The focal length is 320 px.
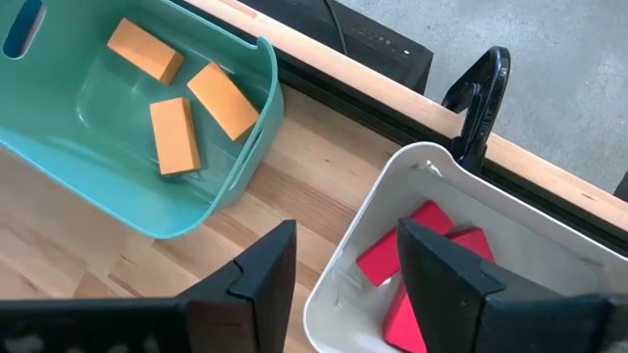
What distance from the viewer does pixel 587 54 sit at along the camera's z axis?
1.026m

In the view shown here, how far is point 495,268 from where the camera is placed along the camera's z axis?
2.71 inches

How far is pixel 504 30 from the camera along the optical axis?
105.9 cm

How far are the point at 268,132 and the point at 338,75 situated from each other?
76 mm

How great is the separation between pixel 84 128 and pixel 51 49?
0.221 feet

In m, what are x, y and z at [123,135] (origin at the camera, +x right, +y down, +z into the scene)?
(-0.179, -0.039, 0.287)

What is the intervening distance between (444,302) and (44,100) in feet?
1.104

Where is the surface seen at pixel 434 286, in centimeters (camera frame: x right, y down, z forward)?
(2.8, 2.7, 7.7)

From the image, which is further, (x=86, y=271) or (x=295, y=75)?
(x=86, y=271)

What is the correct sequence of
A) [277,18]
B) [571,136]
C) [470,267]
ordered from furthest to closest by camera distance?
[571,136] → [277,18] → [470,267]

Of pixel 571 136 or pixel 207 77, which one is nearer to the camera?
pixel 207 77

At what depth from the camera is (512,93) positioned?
3.432ft

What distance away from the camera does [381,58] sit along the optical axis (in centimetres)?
62.2

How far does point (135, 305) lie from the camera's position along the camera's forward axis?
1.41 inches

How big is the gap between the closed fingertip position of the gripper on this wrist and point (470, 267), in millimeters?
46

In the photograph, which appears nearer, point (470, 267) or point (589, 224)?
point (470, 267)

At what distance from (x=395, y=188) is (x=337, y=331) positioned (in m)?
0.116

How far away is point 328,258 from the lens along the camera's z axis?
10.61 inches

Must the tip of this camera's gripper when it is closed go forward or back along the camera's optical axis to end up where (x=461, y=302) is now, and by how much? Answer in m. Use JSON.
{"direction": "back", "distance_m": 0.043}

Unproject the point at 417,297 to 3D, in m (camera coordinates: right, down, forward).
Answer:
(0.027, 0.033, 0.088)

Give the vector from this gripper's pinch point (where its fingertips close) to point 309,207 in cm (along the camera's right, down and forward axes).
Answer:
(-2.0, 0.7, 16.4)

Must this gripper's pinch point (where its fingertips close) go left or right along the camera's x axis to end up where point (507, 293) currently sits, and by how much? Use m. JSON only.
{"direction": "right", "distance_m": 0.024}

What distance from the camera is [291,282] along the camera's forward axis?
95 mm

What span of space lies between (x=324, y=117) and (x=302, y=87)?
0.101 ft

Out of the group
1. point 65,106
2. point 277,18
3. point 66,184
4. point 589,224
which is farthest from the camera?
point 277,18

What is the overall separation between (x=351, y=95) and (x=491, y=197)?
12.4cm

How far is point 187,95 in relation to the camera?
0.280m
